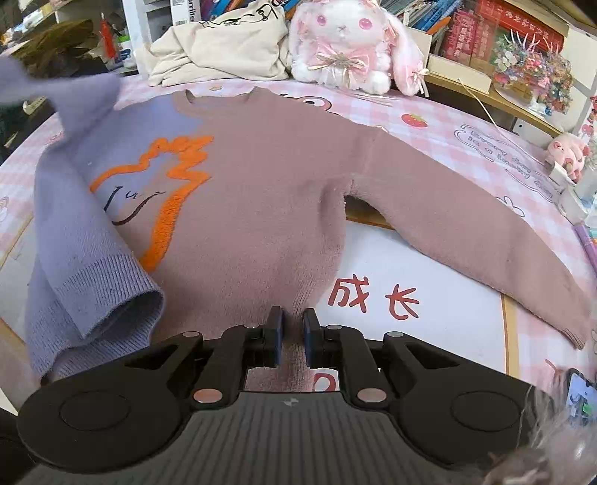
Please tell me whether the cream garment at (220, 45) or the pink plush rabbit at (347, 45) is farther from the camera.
the cream garment
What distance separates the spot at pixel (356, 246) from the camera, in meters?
The spot at pixel (356, 246) sits about 0.192 meters away.
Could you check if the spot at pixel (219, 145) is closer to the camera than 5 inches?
nope
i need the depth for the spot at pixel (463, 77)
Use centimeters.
It's about 34.3 centimeters away.
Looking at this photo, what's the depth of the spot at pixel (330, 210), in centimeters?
Maybe 18.6 centimeters.
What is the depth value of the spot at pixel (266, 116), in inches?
Approximately 10.4 inches.
